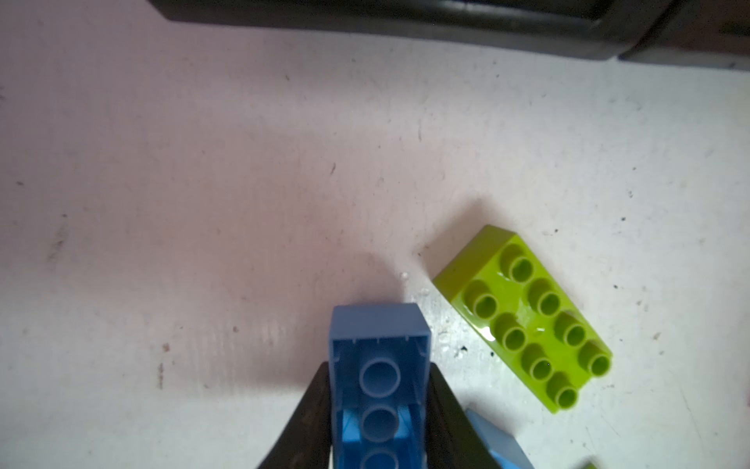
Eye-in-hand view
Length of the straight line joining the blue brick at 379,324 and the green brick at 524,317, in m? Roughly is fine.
Approx. 0.05 m.
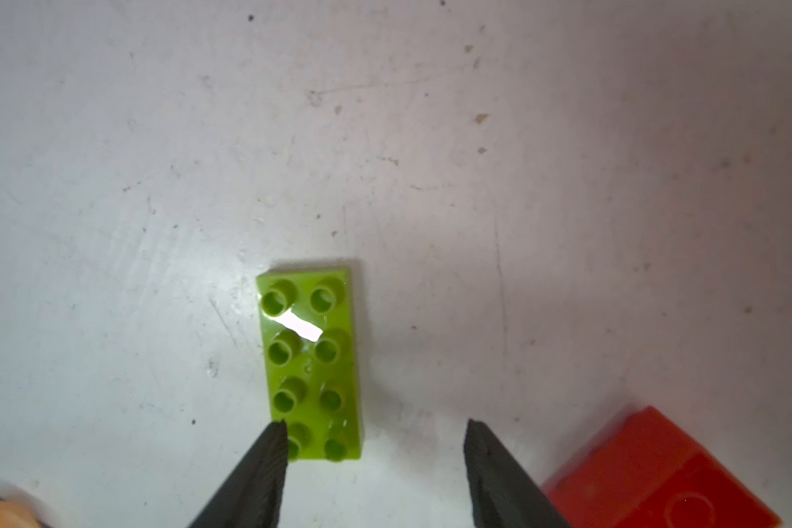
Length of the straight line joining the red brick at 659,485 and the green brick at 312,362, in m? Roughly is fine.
Approx. 0.11 m.
